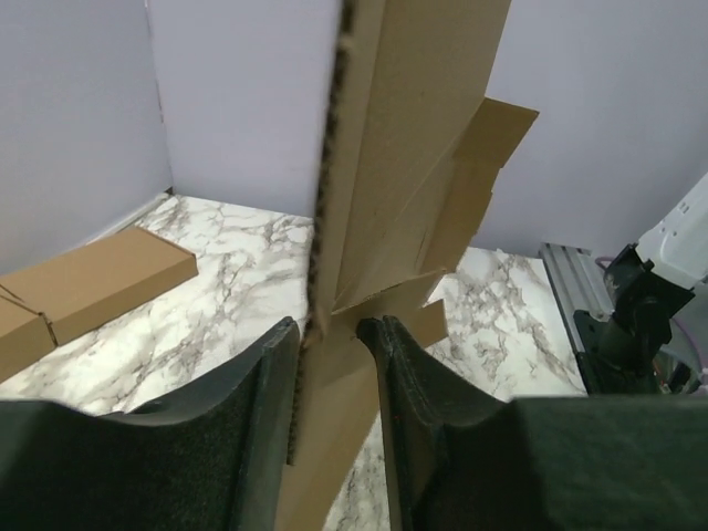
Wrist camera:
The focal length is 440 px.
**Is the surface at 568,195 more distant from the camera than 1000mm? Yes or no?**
No

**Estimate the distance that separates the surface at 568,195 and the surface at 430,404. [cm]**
78.6cm

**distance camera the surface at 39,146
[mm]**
573mm

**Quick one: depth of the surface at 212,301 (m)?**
0.582m

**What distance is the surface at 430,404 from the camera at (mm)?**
75mm

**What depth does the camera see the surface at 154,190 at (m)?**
0.838m

